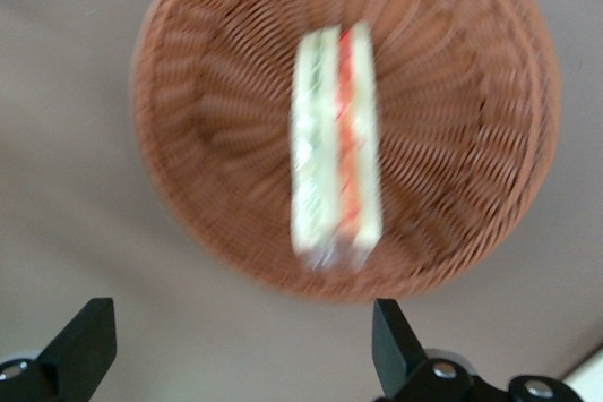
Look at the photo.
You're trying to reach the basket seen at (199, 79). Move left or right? Left, no doubt.
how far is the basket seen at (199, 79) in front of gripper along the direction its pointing The basket seen at (199, 79) is 21.0 cm ahead.
